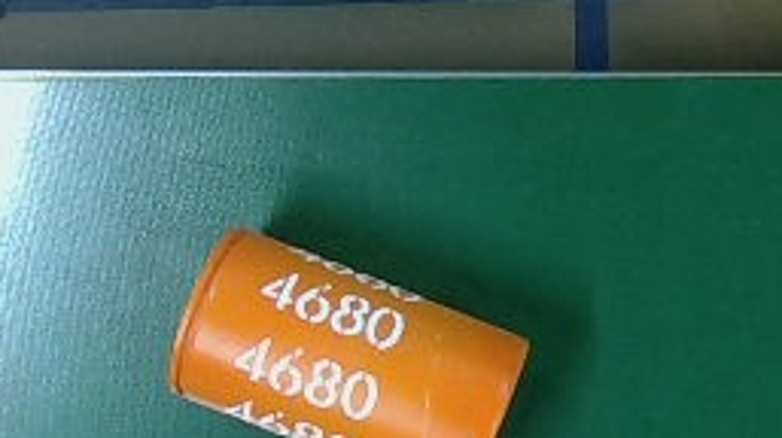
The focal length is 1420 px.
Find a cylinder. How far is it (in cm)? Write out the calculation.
Pixel: (299, 345)
Edges: (189, 301), (497, 424)
Size in the image = sqrt((497 - 189)^2 + (424 - 301)^2) = 332 px
Physical size: about 8.2 cm
Depth = focal length * physical size / size in the image = 1420 * 8.2 / 332 = 35.1 cm
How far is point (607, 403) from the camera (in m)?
0.38
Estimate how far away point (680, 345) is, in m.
0.38
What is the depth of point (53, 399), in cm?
38.1
